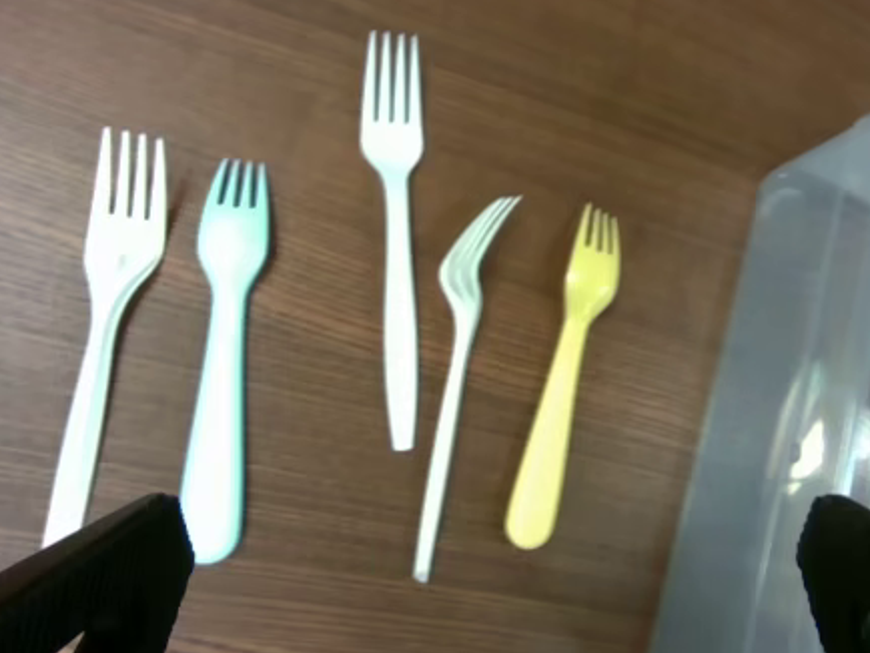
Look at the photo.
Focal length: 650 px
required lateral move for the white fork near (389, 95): Left.
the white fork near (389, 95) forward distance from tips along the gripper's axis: 234 mm.
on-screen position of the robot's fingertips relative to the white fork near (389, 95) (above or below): Below.
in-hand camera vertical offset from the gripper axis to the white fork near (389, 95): 24 mm up.
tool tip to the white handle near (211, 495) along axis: 115 mm.
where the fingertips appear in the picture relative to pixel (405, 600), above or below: Above.
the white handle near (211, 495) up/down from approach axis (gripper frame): 103 mm down.
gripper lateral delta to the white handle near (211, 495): 108 mm to the left.
